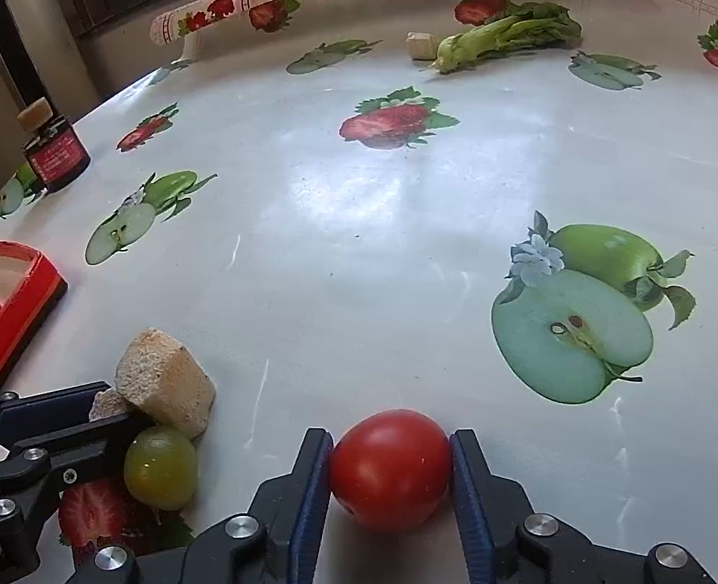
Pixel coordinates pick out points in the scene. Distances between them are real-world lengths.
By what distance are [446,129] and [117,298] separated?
20.8 cm

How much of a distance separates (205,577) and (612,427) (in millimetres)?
119

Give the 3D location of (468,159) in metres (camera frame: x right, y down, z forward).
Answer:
(0.057, -0.070, 0.223)

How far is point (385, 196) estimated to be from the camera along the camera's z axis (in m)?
0.21

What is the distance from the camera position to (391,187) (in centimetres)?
21.9

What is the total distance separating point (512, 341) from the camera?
14.6 centimetres

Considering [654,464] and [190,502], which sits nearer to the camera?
[654,464]

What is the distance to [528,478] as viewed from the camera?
0.11 metres

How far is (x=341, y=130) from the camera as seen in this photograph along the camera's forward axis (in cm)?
27.4

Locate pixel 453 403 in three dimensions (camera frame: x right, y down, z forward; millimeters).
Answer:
(30, 35, 136)

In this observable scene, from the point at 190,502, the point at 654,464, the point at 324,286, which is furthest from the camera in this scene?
the point at 324,286

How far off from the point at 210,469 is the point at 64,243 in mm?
240

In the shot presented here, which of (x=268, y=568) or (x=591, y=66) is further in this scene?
(x=591, y=66)

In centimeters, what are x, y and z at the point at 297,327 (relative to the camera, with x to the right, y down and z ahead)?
(-2.4, 1.4, 17.0)

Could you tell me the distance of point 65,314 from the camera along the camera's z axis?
0.715ft

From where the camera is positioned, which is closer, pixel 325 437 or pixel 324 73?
pixel 325 437

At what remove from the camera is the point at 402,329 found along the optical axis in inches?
6.26

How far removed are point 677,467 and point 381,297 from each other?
123mm

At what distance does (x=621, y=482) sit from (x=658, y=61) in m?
0.38

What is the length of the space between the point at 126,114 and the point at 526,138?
0.47m

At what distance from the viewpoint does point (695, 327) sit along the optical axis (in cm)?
13.1

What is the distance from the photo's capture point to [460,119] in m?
0.25

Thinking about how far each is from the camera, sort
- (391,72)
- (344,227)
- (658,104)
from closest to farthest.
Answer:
(344,227)
(658,104)
(391,72)
